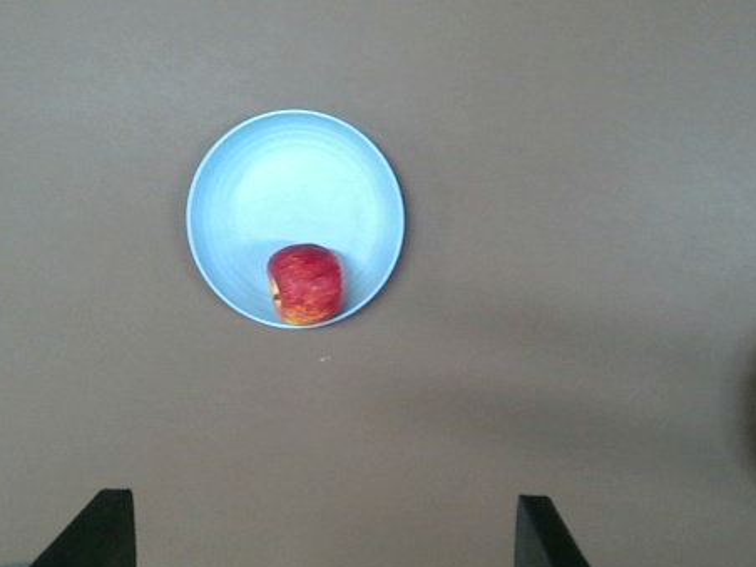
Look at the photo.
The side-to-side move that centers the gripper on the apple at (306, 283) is 0.041 metres to the left.
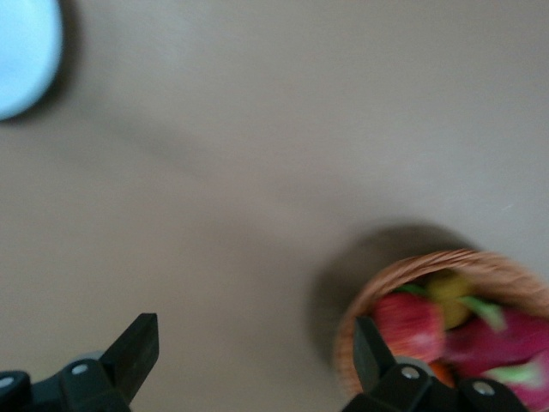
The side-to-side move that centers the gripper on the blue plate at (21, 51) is 0.250 metres to the left.
